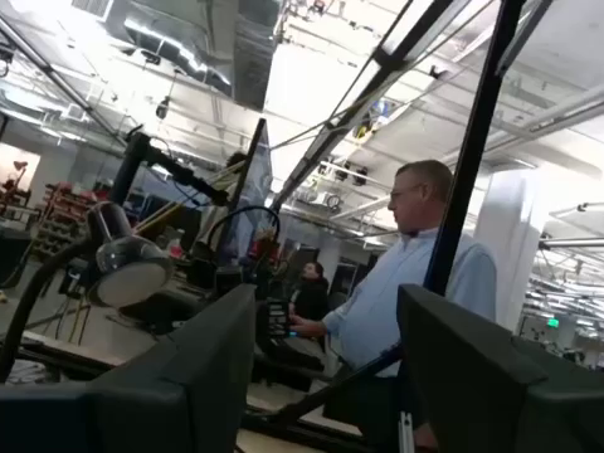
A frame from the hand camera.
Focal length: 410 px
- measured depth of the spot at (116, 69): 441.3cm
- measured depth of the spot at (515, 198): 356.0cm
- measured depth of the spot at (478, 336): 7.4cm
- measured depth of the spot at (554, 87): 266.1cm
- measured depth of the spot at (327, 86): 349.8cm
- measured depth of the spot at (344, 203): 478.6cm
